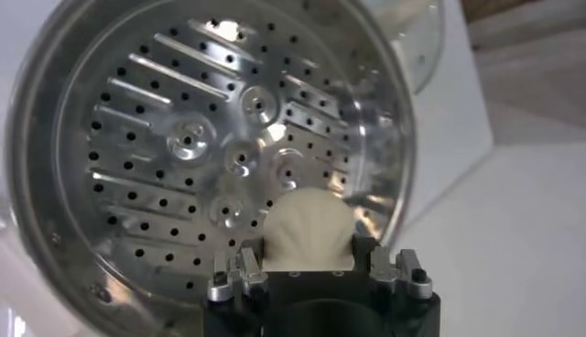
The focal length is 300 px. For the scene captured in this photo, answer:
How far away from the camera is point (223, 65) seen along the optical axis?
10.32 inches

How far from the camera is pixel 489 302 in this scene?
0.408m

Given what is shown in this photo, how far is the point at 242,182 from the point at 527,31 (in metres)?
1.180

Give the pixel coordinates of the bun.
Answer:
[309,233]

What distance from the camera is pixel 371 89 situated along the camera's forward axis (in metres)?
0.298

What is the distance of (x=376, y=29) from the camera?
0.814ft

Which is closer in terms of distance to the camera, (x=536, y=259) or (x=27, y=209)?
(x=27, y=209)

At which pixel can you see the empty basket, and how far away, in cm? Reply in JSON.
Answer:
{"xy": [184, 147], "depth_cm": 25.4}

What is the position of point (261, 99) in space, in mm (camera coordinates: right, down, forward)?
(-31, -69, 281)

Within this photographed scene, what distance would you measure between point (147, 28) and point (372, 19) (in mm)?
178

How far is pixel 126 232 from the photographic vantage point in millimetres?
240

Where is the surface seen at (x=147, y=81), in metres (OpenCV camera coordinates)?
(-0.116, -0.073, 0.237)

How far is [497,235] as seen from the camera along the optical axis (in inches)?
19.55

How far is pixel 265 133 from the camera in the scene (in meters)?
0.286

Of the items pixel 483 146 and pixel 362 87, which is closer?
pixel 362 87

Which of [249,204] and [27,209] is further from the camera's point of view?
[249,204]

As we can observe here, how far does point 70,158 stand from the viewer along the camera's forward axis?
0.215 meters

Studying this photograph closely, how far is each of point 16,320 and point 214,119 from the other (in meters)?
0.317

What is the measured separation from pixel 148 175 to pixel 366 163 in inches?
8.39
